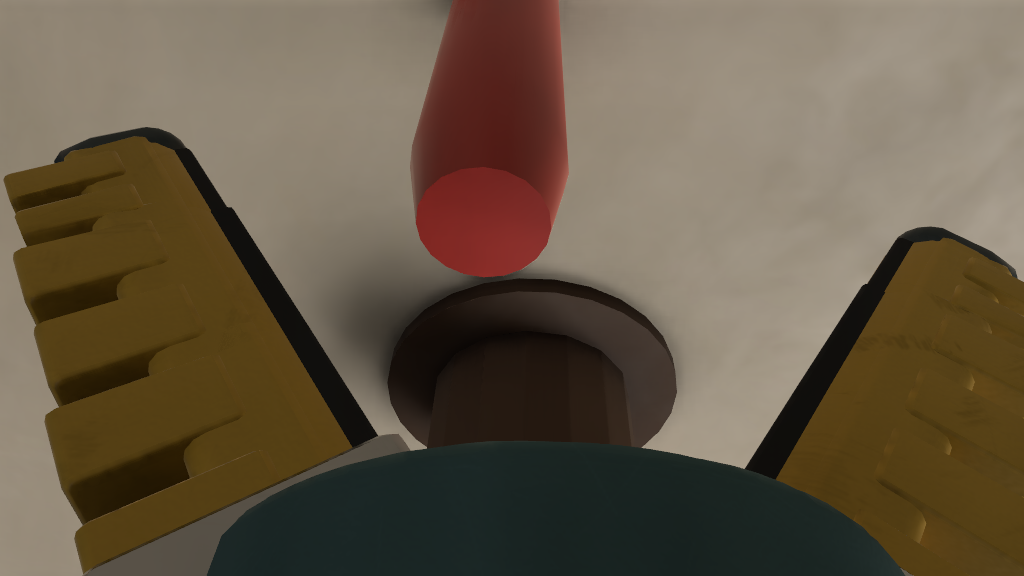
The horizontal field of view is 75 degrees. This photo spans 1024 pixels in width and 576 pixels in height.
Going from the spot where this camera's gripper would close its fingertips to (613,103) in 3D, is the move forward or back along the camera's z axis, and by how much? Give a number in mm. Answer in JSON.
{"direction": "forward", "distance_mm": 133}

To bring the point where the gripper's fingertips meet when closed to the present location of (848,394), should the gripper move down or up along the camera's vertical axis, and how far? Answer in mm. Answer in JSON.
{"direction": "down", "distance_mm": 19}

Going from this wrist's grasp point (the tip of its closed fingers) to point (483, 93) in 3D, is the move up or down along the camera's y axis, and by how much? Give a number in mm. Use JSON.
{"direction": "up", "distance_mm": 32}

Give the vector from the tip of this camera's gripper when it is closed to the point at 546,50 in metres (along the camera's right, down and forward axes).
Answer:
(0.003, -0.051, 0.044)

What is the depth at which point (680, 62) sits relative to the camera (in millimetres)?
240

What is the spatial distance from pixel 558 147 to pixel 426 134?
27 millimetres

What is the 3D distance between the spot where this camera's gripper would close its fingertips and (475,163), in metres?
0.020

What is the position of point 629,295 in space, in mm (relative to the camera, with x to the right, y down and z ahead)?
(55, 4, 314)

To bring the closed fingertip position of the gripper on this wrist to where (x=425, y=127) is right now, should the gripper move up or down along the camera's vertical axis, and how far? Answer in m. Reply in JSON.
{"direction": "up", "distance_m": 0.026}

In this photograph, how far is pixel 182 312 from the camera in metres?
0.074

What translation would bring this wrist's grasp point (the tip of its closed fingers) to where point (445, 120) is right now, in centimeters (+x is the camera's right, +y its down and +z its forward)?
(-1.8, -2.6, 1.4)

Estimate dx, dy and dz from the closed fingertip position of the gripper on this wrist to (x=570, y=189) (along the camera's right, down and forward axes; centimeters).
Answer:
(1.9, -3.4, 15.9)

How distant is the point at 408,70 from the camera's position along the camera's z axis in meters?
0.245

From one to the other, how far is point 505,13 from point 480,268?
0.071 meters

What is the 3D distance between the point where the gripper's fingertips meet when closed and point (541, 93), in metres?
0.042

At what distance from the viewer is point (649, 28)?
23.2 centimetres

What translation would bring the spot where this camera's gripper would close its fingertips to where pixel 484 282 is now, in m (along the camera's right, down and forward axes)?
(-0.018, 0.004, 0.194)

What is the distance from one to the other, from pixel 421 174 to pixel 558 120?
33 millimetres

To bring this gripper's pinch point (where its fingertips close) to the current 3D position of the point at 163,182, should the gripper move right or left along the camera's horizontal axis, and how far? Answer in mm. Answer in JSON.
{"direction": "left", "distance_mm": 53}

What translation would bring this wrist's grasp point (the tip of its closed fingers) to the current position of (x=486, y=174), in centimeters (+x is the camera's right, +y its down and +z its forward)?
(-1.0, -1.4, 0.3)
